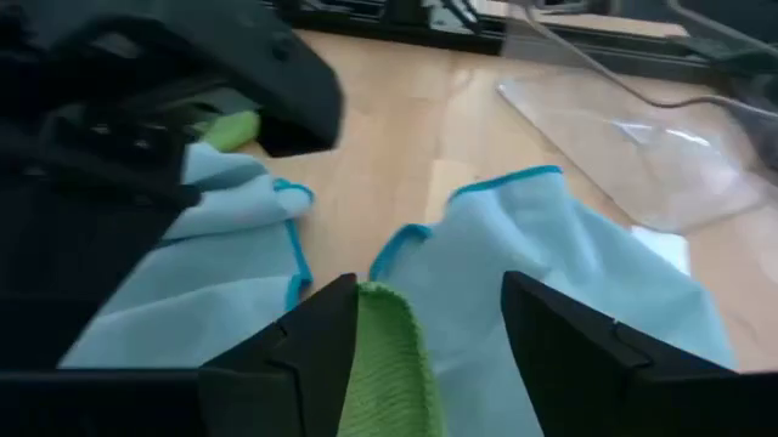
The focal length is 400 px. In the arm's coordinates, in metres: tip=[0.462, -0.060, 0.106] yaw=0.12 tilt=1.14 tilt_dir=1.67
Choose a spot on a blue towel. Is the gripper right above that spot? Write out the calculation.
Blue towel: at (433, 271)
Spot straight below the gripper: (402, 412)
Error right in the image ≈ 0.016 m
Error up in the image ≈ 0.065 m
Image right, in the arm's axes = (cos(yaw), sin(yaw)) = (cos(0.12), sin(0.12)) = (0.993, 0.120)
Image up, in the arm's axes = (-sin(yaw), cos(yaw)) = (-0.120, 0.993)
Move = error right × image right + error up × image up = 0.016 × (0.993, 0.120) + 0.065 × (-0.120, 0.993) = (0.008, 0.066) m
Target = tip + move = (0.462, -0.060) + (0.008, 0.066) = (0.470, 0.006) m
Length of the move = √(0.008² + 0.066²) = 0.066 m
Lined up (within 0.02 m)? 0.066 ≥ 0.02, so no
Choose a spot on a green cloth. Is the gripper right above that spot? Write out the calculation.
Green cloth: at (393, 404)
Spot straight below the gripper: (402, 412)
Error right in the image ≈ -0.005 m
Error up in the image ≈ 0.004 m
Image right, in the arm's axes = (cos(yaw), sin(yaw)) = (cos(0.12), sin(0.12)) = (0.993, 0.120)
Image up, in the arm's axes = (-sin(yaw), cos(yaw)) = (-0.120, 0.993)
Move = error right × image right + error up × image up = -0.005 × (0.993, 0.120) + 0.004 × (-0.120, 0.993) = (-0.005, 0.003) m
Target = tip + move = (0.462, -0.060) + (-0.005, 0.003) = (0.457, -0.057) m
Length of the move = √((-0.005)² + 0.003²) = 0.006 m
Lined up (within 0.02 m)? 0.006 < 0.02, so yes
